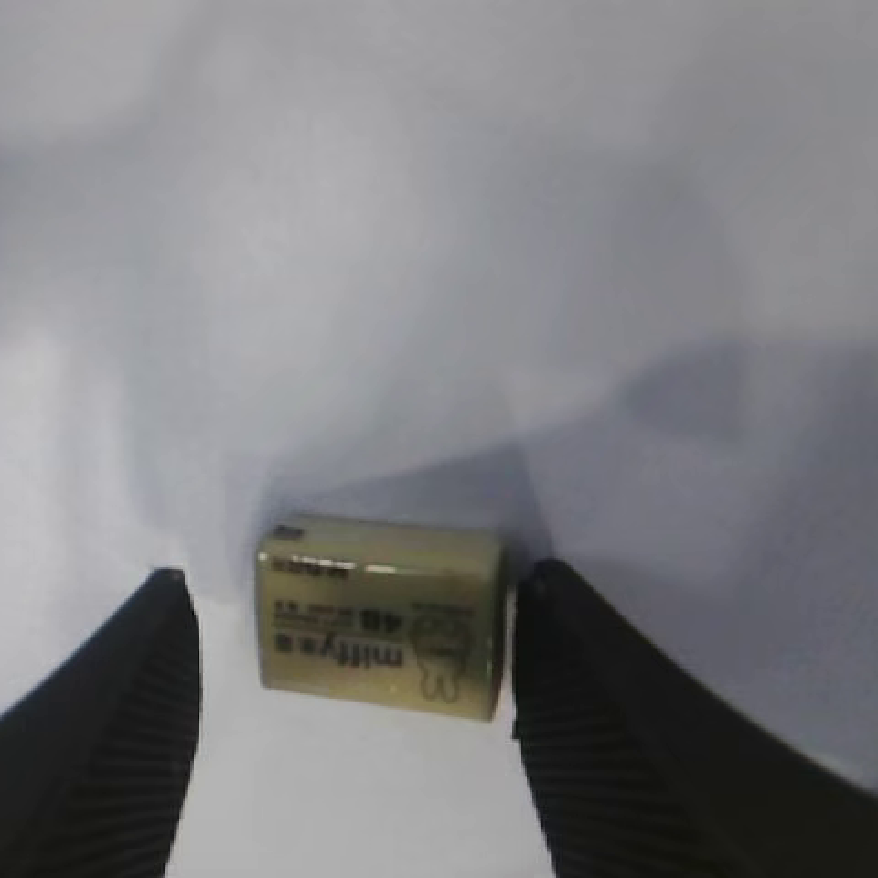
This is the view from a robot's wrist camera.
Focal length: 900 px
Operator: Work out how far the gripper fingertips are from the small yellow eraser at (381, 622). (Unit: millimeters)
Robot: around 12 millimeters
